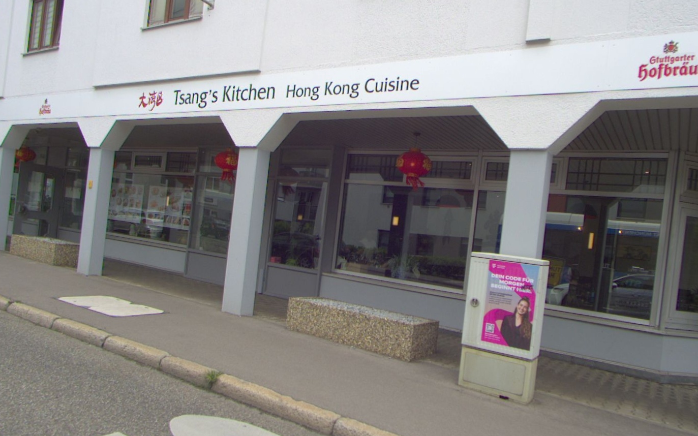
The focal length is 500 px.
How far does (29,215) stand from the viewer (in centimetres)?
1484

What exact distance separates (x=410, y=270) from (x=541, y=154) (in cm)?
435

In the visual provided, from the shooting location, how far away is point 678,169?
22.4 ft

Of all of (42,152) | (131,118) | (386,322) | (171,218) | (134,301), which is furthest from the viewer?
(42,152)

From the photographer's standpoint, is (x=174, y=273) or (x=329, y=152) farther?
(x=174, y=273)

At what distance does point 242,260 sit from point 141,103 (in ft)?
12.5

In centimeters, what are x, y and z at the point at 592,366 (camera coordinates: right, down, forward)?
(349, 205, 696)

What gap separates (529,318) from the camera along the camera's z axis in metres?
4.93

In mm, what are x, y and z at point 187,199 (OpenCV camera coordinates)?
(-4042, -427, 12779)

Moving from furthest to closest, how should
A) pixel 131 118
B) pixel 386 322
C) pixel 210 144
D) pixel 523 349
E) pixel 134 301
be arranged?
1. pixel 210 144
2. pixel 131 118
3. pixel 134 301
4. pixel 386 322
5. pixel 523 349

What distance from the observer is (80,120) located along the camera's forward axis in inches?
419

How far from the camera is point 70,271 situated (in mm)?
10405

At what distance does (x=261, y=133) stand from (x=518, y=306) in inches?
181

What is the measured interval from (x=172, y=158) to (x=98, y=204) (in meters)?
4.46

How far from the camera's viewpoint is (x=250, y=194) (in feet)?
25.6

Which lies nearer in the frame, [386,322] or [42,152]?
[386,322]

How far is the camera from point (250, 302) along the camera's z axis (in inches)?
308

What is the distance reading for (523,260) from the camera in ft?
16.4

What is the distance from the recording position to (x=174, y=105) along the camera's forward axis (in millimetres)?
8958

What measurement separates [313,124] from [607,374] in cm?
565

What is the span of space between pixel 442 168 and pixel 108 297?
21.9ft

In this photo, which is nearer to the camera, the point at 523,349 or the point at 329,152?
the point at 523,349

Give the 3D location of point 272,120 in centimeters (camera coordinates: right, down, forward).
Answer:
(-113, -140, 761)
